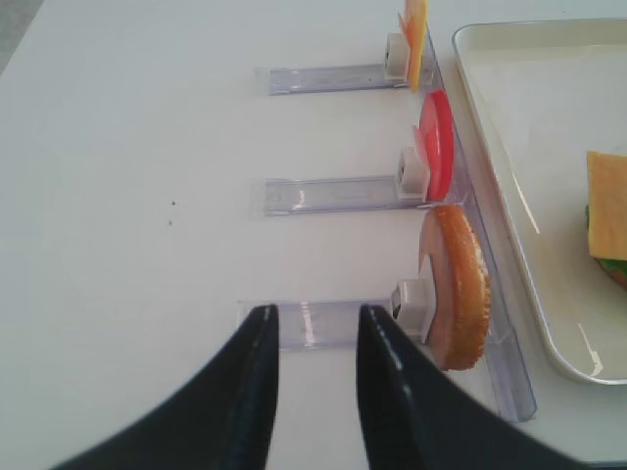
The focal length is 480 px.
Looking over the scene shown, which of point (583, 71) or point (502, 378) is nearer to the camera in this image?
point (502, 378)

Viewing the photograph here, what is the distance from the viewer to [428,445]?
63 millimetres

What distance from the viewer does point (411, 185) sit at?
38.1 centimetres

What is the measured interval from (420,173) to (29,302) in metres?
0.304

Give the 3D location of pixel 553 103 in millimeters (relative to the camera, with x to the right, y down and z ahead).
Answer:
(224, -104, 455)

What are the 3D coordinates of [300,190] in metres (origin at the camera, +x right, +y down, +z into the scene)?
(-0.012, -0.020, 0.405)

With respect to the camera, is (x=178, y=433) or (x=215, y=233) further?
(x=215, y=233)

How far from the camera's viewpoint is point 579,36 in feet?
1.642

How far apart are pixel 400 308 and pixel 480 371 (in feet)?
0.230

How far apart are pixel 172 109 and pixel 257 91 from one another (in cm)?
8.4

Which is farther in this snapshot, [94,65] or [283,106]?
[94,65]

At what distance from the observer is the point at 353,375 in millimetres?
311

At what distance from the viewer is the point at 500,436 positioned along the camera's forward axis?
0.066 m

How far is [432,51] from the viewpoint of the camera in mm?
505

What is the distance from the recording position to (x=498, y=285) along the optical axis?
345 millimetres

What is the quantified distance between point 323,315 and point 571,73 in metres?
0.354

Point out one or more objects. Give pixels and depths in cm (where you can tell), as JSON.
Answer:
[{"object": "table", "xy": [148, 196], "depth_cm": 40.8}, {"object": "tray", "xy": [510, 196], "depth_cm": 39.2}, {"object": "clear rack", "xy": [323, 323]}]

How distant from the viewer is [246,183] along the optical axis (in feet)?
1.351
